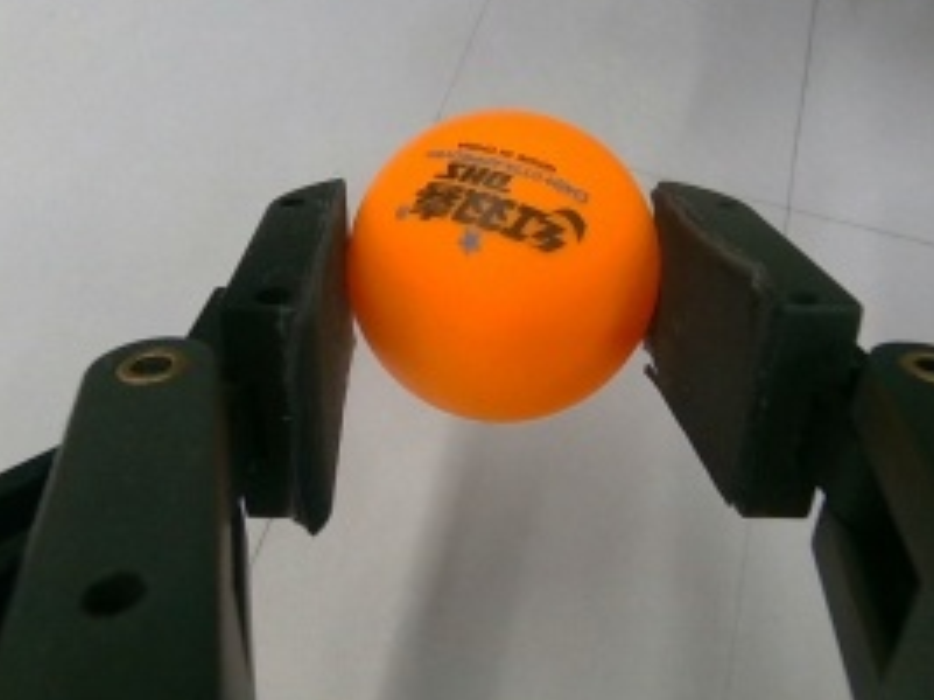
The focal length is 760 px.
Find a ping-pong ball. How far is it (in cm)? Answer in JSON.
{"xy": [505, 236], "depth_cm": 7.6}
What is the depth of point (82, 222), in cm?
18.6
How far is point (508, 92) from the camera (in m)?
0.208
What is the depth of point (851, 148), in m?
0.199
